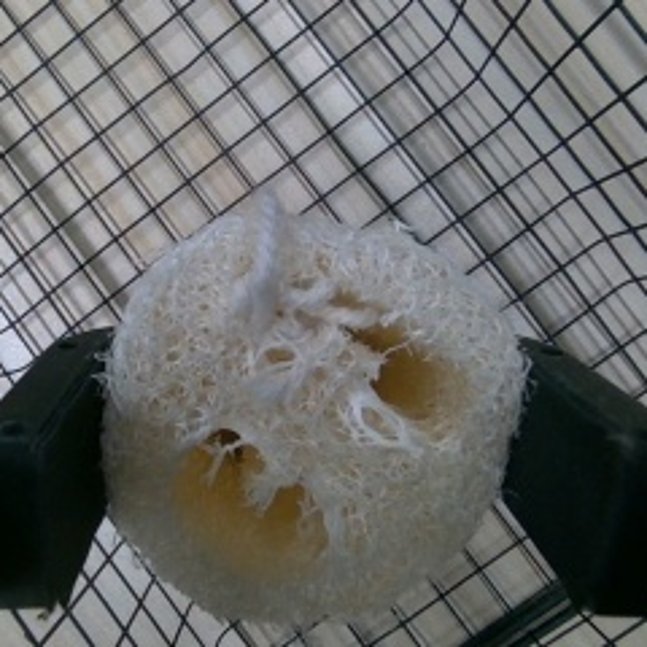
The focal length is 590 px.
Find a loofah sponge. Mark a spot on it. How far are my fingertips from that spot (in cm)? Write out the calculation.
Where the fingertips would meet: at (287, 357), depth: about 11.2 cm
Loofah sponge: at (316, 376), depth: about 6.8 cm
Ahead = object depth - fingertip depth = 6.8 - 11.2 = -4.4 cm
Right of the fingertips: about 0.0 cm
Down from the fingertips: about 0.0 cm
Straight-line distance = sqrt(ahead^2 + right^2 + down^2) = sqrt((-4.4)^2 + 0.0^2 + 0.0^2) = 4.4 cm
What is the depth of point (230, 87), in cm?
16.1
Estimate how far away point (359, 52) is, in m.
0.16
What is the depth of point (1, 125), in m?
0.17
